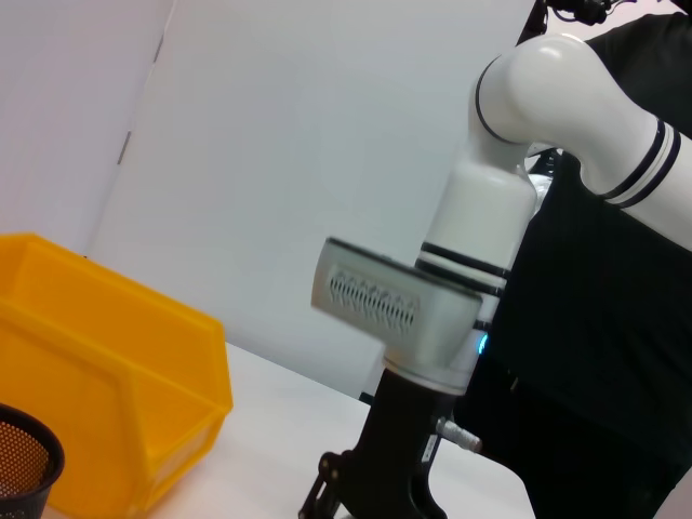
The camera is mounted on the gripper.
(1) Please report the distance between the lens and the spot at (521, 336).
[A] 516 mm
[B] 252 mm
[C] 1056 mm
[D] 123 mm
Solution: C
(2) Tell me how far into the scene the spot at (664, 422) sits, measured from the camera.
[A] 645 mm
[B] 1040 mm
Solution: B
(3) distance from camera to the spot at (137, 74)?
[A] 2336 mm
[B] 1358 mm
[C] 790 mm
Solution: C
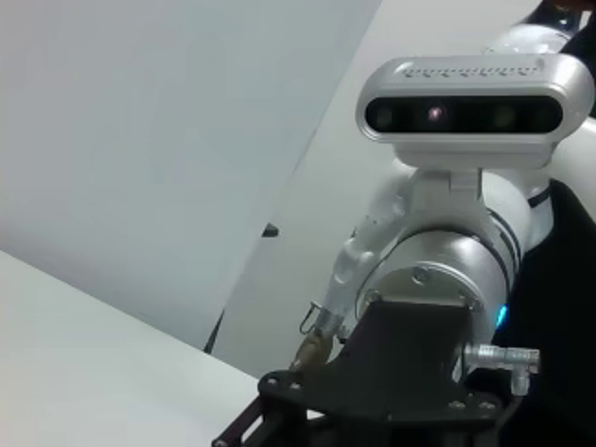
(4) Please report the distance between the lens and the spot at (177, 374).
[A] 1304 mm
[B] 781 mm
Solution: B
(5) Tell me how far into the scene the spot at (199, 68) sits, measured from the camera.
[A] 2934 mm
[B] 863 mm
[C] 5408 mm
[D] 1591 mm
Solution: B
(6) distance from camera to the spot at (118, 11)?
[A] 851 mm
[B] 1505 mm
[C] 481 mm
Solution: A
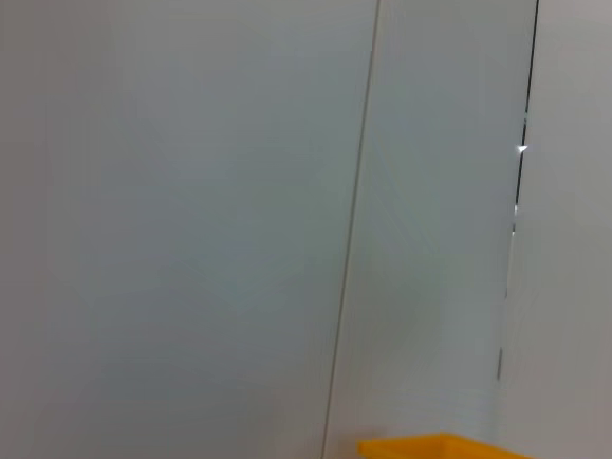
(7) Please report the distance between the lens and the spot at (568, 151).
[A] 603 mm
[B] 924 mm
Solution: B
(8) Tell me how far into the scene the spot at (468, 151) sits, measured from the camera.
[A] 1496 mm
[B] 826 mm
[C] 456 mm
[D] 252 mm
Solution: B
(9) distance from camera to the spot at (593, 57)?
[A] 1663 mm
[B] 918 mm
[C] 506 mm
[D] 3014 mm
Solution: B
